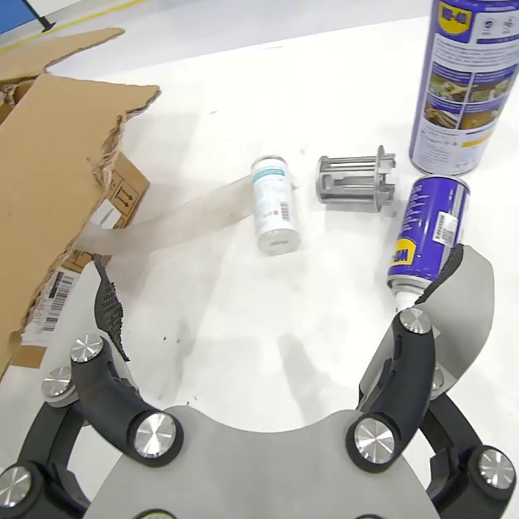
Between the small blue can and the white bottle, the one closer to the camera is the small blue can.
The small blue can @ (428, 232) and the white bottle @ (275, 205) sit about 13.1 cm from each other.
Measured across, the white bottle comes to 4.0 cm.
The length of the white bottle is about 10.0 cm.
